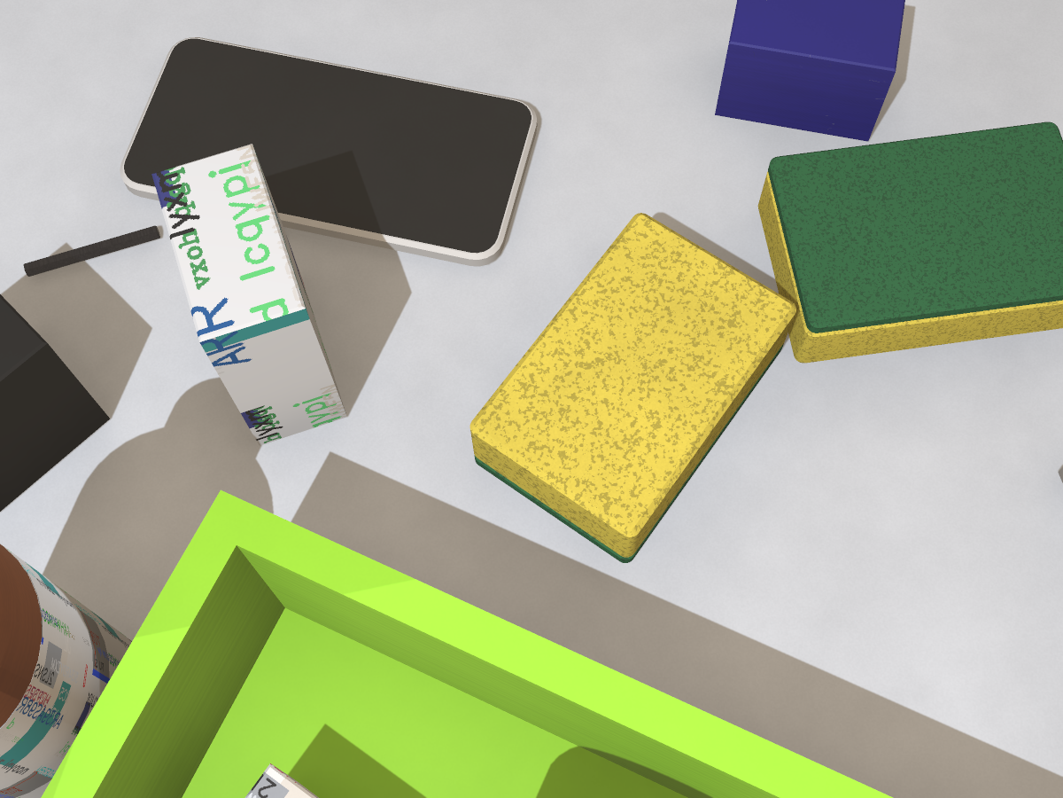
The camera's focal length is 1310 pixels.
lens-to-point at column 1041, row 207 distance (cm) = 45.1
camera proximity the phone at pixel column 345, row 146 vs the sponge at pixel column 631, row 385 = sponge
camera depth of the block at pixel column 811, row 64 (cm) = 46.5
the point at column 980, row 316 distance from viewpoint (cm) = 44.5
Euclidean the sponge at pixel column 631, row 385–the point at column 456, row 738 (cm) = 12.5
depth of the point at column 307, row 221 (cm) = 48.0
